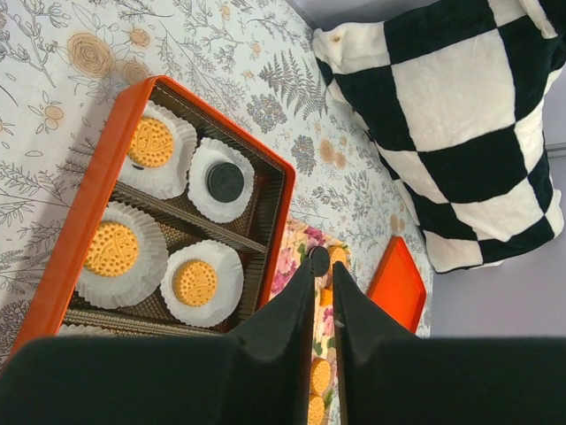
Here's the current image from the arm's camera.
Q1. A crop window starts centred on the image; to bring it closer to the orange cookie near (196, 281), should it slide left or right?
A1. Left.

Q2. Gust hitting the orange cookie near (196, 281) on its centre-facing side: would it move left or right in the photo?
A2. Left.

